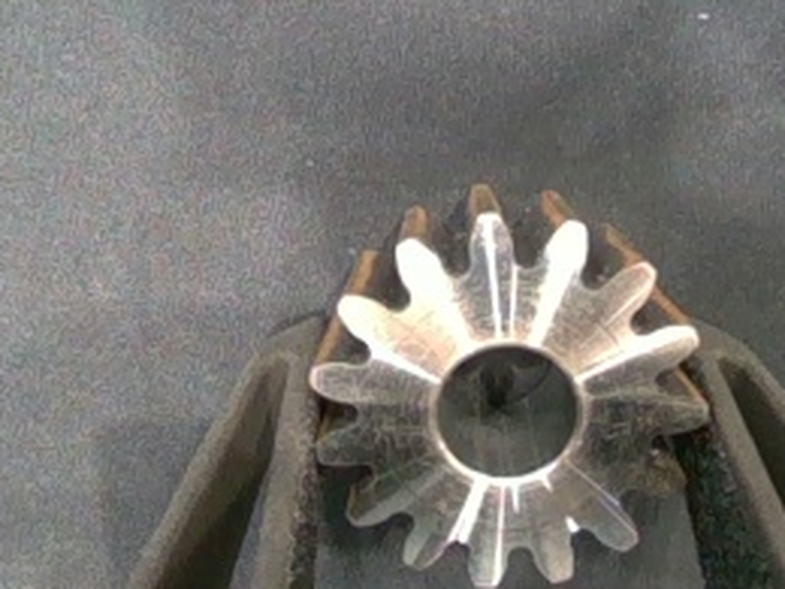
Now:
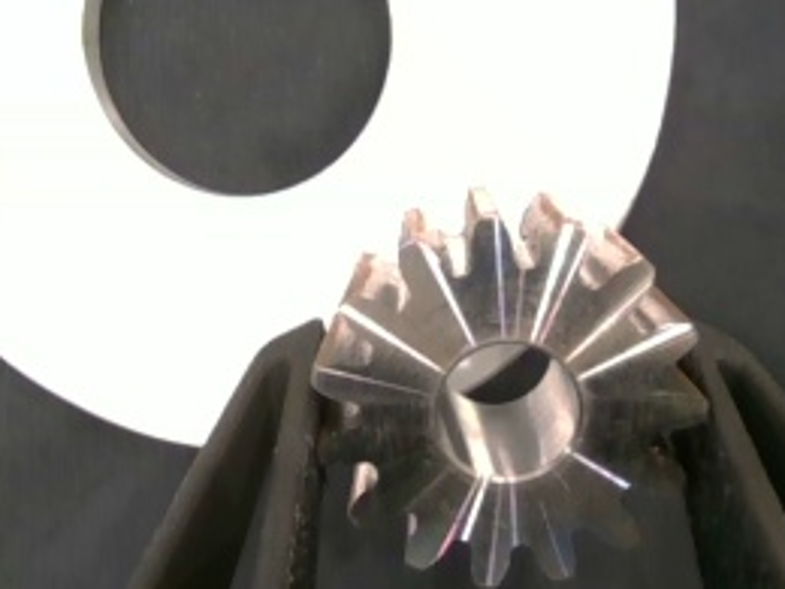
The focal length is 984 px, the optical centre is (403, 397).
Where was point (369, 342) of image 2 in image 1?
moved
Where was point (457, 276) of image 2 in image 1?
moved
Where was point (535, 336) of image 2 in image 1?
moved
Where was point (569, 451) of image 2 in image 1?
moved
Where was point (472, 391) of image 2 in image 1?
moved
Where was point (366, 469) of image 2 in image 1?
on the gripper
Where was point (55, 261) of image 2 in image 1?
out of view
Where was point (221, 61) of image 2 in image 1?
out of view
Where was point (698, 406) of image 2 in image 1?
on the gripper
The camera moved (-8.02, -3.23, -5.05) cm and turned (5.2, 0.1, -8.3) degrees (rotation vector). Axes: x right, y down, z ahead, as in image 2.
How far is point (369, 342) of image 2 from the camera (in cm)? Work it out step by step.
In image 1: it moved, so can't triangulate
Estimated depth: about 10.2 cm
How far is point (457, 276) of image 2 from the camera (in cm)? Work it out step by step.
In image 1: it moved, so can't triangulate
Estimated depth: about 10.2 cm
